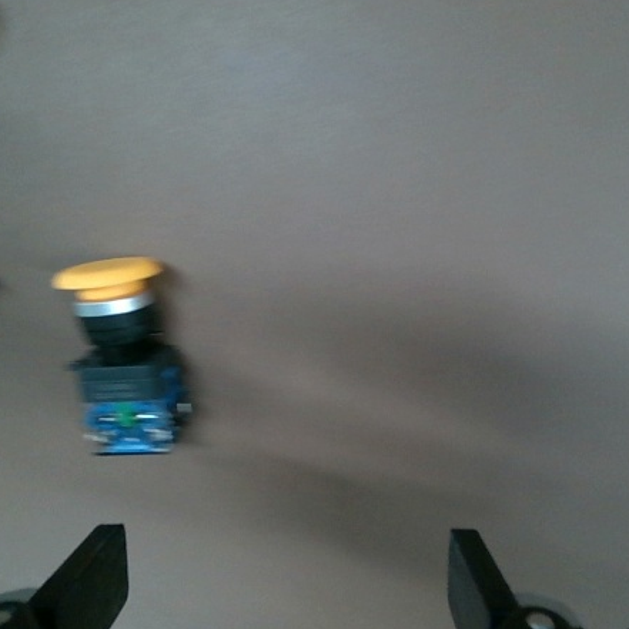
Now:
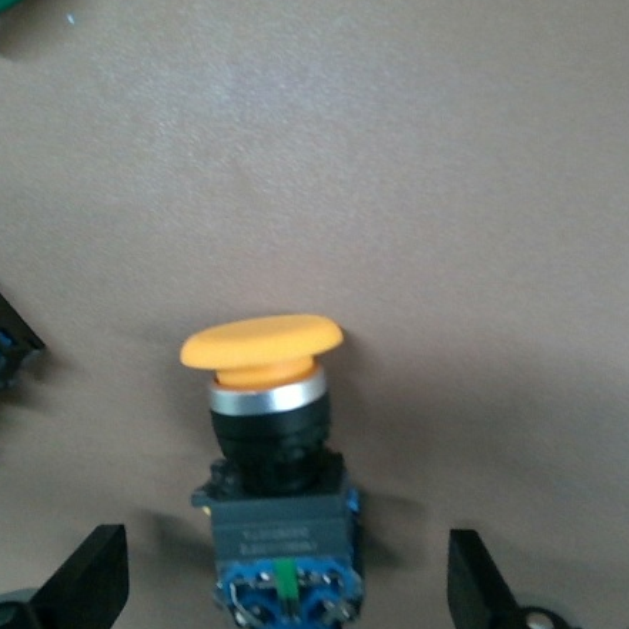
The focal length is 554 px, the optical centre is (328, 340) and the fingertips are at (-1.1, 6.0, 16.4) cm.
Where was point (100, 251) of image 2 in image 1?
[16, 212]
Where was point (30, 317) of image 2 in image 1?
out of view
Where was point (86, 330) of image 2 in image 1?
[10, 262]
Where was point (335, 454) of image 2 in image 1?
[159, 340]
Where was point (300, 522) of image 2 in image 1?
[130, 380]
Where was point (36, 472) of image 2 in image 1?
out of view
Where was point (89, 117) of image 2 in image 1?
[5, 119]
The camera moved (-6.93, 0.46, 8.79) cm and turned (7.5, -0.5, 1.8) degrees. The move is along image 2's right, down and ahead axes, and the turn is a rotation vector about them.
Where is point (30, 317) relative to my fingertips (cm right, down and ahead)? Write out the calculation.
Same point in image 1: out of view, so can't triangulate
Depth ~ 15.4 cm
Right of the camera = (x - centre x) * depth / focal length = (30 - 328) * 15.4 / 554 = -8.3 cm
Down from the camera = (y - centre y) * depth / focal length = (317 - 340) * 15.4 / 554 = -0.6 cm
Offset = (right, down, depth) - fingertips = (-8.3, -0.6, 15.4) - (-1.1, 6.0, 16.4) = (-7.2, -6.6, -1.0) cm
If I closed now, would that point be between the fingertips? no
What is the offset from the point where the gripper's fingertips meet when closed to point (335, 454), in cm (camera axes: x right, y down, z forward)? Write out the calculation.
Same point in image 1: (159, 340)
Lens distortion: small
Corrected for the turn = (159, 340) rotated by (-7.5, 0.5, -1.8) degrees = (164, 418)
Disparity in x = 164 - 335 = -171 px
Pixels from centre = 164 - 328 = -164 px
Depth = (focal length * move right - pixels from centre * move ahead) / disparity = (554 * (-6.93) - (-164) * 8.79) / (-171) = (-3839.22 - (-1441.56)) / (-171) = -2397.66 / (-171) = 14.0 cm
Right of the camera = (x - centre x) * depth / focal length = (335 - 328) * 14.0 / 554 = 0.2 cm
Down from the camera = (y - centre y) * depth / focal length = (454 - 340) * 14.0 / 554 = 2.9 cm
Offset = (right, down, depth) - fingertips = (0.2, 2.9, 14.0) - (-1.1, 6.0, 16.4) = (1.3, -3.1, -2.4) cm
If I closed now, would that point be between the fingertips? no
